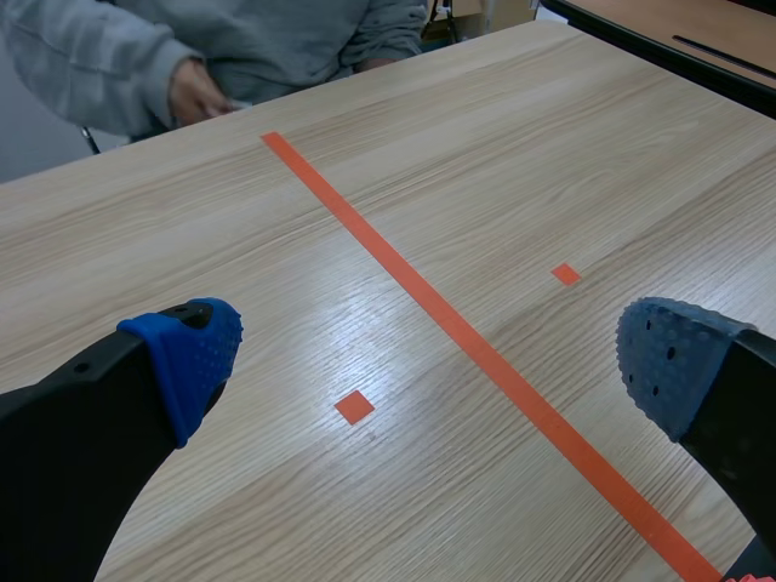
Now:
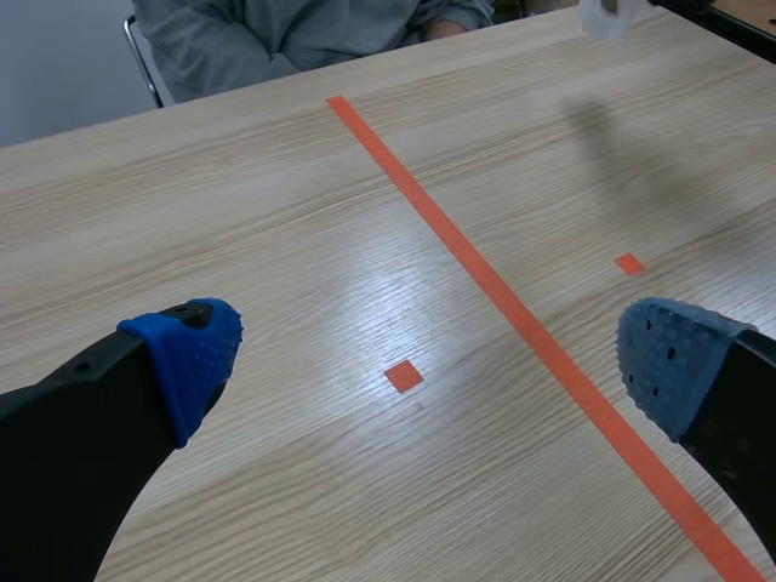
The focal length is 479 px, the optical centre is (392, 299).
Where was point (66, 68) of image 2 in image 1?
out of view
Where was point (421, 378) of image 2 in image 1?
[372, 408]
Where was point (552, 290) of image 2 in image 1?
[494, 306]
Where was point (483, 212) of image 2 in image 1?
[422, 236]
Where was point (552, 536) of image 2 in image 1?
[512, 552]
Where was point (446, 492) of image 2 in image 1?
[405, 521]
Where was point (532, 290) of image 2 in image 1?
[475, 308]
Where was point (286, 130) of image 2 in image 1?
[222, 169]
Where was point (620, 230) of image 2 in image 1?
[554, 243]
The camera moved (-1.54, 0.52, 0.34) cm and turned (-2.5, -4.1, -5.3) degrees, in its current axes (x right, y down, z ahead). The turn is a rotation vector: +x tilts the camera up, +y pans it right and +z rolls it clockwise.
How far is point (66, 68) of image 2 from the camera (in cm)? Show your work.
In image 1: out of view, so can't triangulate
Depth ~ 79.5 cm
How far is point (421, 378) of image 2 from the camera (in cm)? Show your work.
In image 1: (372, 408)
Lens distortion: small
Corrected for the turn = (372, 408) rotated by (2.5, 4.1, 5.3) degrees = (397, 385)
Parallax in x = 397 - 421 = -24 px
Pixels from centre = 397 - 392 = 5 px
Depth = (focal length * move right - pixels from centre * move ahead) / parallax = (479 * (-1.54) - 5 * 0.34) / (-24) = (-737.66 - 1.7) / (-24) = -739.36 / (-24) = 30.8 cm
